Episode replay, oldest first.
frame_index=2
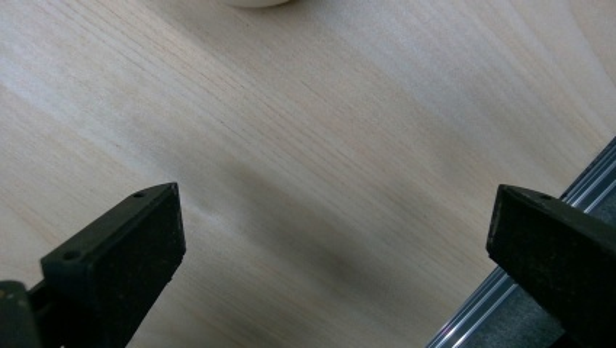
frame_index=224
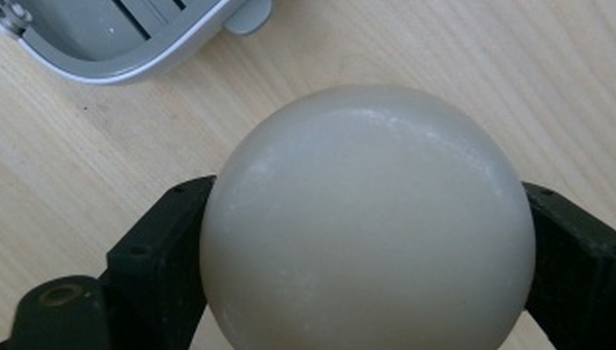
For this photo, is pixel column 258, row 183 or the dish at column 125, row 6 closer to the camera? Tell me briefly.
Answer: Should be pixel column 258, row 183.
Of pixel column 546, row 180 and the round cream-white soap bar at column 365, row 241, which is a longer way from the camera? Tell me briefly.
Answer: Pixel column 546, row 180.
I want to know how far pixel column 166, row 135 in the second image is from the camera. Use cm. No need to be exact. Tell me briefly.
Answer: Close to 19 cm.
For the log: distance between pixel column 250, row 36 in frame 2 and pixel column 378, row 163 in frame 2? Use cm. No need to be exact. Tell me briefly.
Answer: roughly 6 cm
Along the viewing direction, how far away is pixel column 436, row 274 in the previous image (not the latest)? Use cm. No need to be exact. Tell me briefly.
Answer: The depth is 13 cm.
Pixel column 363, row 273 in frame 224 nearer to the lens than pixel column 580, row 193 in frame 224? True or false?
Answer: True
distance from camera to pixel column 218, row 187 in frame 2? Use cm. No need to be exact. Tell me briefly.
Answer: It's 12 cm away.
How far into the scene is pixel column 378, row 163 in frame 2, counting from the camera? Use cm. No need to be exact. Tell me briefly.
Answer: Its depth is about 12 cm.
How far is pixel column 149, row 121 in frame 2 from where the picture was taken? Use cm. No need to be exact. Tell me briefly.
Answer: Its depth is about 11 cm.
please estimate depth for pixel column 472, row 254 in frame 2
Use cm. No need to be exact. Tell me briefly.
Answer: It's roughly 13 cm from the lens.
